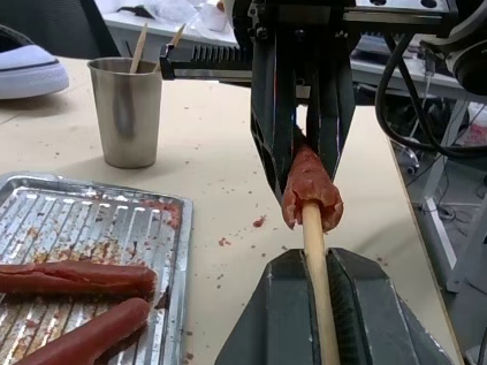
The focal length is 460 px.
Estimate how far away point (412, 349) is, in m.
0.07
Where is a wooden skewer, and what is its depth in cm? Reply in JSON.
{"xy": [329, 339], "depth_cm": 7.8}
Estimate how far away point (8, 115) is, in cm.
49.9
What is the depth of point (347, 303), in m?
0.08
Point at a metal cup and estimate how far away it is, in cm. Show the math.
Position in the image: (127, 109)
Endpoints: (97, 112), (158, 112)
Span in pixels = 158 - 97 = 61 px
Physical span ≈ 5.2 cm
Depth = focal length · physical span / span in pixels = 460 · 5.2 / 61 = 39.2 cm
